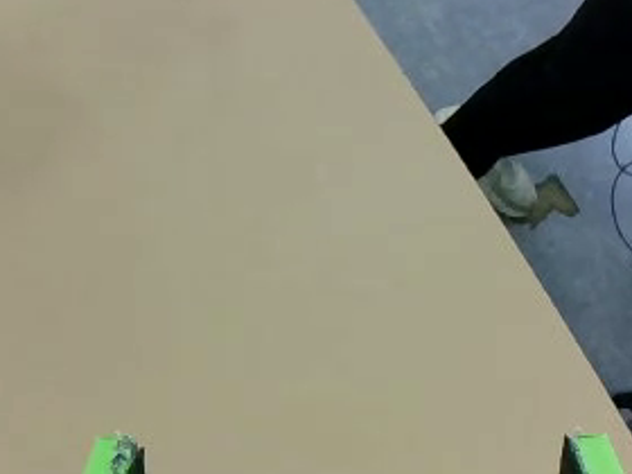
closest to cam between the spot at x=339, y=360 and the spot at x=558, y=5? the spot at x=339, y=360
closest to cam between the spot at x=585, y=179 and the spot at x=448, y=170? the spot at x=448, y=170
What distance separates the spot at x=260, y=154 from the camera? approximately 71.0 centimetres
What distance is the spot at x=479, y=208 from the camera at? approximately 75.7 centimetres
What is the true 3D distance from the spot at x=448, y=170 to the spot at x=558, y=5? approximately 158.7 centimetres
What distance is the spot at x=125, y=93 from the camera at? approximately 69.3 centimetres
